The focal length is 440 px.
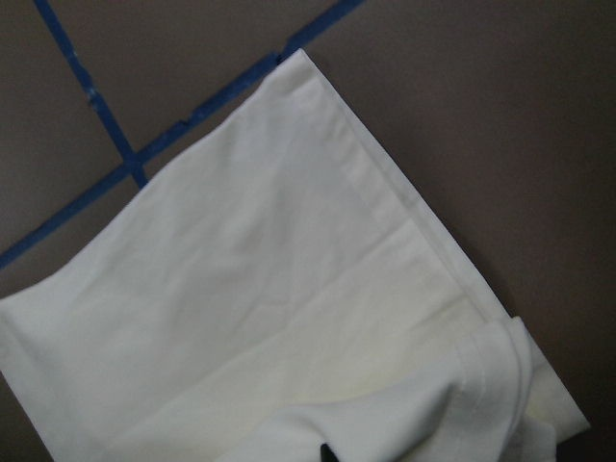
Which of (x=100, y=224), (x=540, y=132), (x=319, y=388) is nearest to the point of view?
(x=540, y=132)

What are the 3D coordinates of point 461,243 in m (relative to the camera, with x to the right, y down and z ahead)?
(0.090, 0.009, 0.264)

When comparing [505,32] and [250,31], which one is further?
[250,31]

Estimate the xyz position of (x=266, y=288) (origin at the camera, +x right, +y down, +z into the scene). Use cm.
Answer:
(-2.8, 3.8, 28.5)

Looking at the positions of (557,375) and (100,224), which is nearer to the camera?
(557,375)

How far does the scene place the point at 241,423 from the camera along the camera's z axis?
29.2 centimetres

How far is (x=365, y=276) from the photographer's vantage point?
0.272 metres

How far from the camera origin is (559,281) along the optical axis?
25.2 cm

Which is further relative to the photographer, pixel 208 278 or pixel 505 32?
pixel 208 278

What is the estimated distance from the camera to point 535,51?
251mm

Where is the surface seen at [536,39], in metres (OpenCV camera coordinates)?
(0.128, -0.107, 0.251)

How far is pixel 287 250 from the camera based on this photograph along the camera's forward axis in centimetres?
28.1

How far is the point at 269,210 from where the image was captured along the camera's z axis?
28.3 centimetres

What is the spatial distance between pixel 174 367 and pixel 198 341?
26 mm

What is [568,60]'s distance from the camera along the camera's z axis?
0.247 metres

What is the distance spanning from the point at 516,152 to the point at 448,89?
2.11 inches

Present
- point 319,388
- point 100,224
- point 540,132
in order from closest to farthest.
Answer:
point 540,132
point 319,388
point 100,224

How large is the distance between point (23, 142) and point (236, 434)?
0.865 ft

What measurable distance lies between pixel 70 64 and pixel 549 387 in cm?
38.2

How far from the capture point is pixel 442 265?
263 mm

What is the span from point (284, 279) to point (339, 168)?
7.8 centimetres

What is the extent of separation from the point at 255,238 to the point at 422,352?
4.86 inches

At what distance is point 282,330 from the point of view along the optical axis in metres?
0.285
